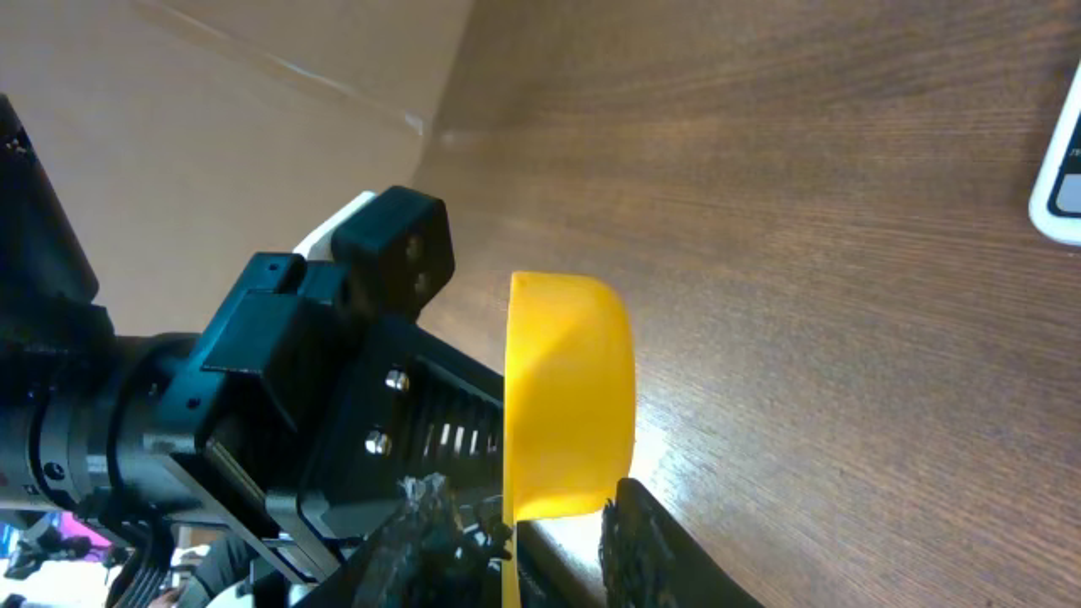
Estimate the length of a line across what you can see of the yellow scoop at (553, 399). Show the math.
True size: about 2.9 cm
Endpoints: (505, 399), (634, 399)
Size in the image = 634 - 505 = 129 px
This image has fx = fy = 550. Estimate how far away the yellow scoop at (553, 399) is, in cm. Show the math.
Distance = focal length * true size / size in the image = 550 * 2.9 / 129 = 12.4 cm
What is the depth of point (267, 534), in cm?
14.8
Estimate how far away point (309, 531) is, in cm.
13.9
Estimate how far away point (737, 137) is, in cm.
32.4
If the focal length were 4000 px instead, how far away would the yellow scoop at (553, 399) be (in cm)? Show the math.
Distance = focal length * true size / size in the image = 4000 * 2.9 / 129 = 89.9 cm
